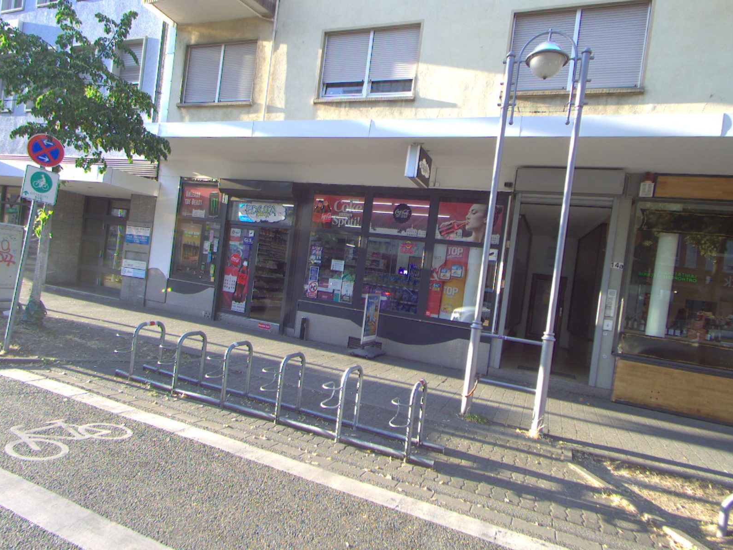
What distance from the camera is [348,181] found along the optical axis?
376 inches

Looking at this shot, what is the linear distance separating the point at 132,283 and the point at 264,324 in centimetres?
421

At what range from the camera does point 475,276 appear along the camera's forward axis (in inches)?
334

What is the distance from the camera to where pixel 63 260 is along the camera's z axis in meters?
13.5

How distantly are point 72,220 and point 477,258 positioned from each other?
12.2m

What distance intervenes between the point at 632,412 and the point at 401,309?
4800 millimetres

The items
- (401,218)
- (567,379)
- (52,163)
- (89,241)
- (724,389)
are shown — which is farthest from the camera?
(89,241)

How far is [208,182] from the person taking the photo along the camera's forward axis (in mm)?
10953

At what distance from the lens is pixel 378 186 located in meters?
9.28

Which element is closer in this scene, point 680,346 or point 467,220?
point 680,346

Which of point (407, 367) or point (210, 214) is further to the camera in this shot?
point (210, 214)

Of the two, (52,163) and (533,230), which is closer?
(52,163)

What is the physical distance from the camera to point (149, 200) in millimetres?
11662

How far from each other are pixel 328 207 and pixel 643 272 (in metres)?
7.92

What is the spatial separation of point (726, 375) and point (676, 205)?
8.57 ft

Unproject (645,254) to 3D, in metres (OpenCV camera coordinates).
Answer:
(6.87, -0.48, 11.21)

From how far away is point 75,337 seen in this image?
726 cm

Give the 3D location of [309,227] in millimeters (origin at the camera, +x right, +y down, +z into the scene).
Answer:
(-1229, -994, 9820)

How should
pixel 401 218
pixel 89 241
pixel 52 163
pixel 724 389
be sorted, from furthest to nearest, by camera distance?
pixel 89 241, pixel 401 218, pixel 724 389, pixel 52 163

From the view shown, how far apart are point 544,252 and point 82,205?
45.9 feet

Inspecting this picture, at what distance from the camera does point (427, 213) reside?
8.85 metres

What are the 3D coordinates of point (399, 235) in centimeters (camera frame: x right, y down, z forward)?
(66, -76, 905)

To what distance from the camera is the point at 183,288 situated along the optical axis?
36.4ft
